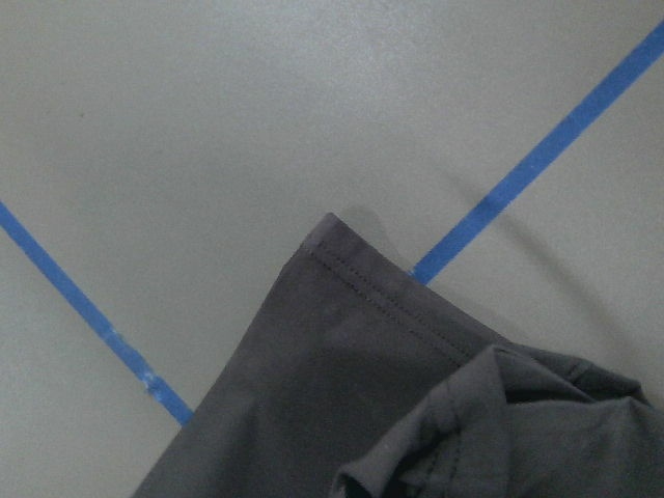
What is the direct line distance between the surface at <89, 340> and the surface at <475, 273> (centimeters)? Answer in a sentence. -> distance from the surface at <89, 340> to the surface at <475, 273> is roughly 20.3 cm
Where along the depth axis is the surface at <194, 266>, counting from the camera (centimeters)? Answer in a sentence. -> From where the picture was taken, the surface at <194, 266> is about 24.5 cm away.
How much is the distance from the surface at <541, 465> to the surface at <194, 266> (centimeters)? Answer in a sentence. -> The direct distance between the surface at <541, 465> and the surface at <194, 266> works out to 18.2 cm.
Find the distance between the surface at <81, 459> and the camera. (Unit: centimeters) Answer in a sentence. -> The surface at <81, 459> lies at roughly 25.9 cm from the camera.
